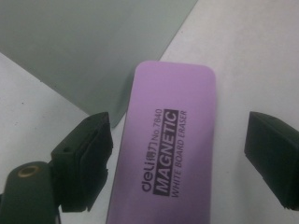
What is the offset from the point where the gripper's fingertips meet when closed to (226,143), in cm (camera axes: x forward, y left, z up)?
(2.3, -3.8, -1.4)

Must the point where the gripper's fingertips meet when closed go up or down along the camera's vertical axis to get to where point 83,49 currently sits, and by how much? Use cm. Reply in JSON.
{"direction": "up", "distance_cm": 3.9}

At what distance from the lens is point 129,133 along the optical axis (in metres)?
0.096

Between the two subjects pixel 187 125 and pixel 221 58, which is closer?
pixel 187 125

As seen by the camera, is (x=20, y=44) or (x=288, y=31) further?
(x=288, y=31)

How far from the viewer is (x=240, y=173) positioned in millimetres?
130

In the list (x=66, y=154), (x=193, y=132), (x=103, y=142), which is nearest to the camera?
(x=66, y=154)

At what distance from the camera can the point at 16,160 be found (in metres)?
0.143

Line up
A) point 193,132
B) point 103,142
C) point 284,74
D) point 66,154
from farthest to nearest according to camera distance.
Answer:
1. point 284,74
2. point 193,132
3. point 103,142
4. point 66,154

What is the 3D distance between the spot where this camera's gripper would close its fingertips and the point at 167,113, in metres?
0.009

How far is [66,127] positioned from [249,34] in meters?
0.162

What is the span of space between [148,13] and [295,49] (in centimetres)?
12.0

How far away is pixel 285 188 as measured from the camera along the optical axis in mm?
69

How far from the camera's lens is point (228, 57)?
0.514 feet

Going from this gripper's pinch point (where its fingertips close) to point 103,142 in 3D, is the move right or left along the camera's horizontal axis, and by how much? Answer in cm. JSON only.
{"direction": "left", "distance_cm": 3.4}

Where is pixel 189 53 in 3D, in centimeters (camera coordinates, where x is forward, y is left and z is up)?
(16.0, -3.2, 4.6)

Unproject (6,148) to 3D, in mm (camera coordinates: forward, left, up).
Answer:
(146, 101, -26)

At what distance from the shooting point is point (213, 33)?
0.165m

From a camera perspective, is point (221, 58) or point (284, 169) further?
point (221, 58)

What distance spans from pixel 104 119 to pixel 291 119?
0.130m

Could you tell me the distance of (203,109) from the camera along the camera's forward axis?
0.382 ft

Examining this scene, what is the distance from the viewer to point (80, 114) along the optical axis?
0.494 ft

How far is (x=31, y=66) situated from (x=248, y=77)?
14.0 centimetres

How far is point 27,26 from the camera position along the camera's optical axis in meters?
0.083

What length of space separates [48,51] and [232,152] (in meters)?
0.122

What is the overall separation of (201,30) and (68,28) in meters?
0.111

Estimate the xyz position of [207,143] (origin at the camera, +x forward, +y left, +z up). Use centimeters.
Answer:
(11.0, -3.2, -1.7)
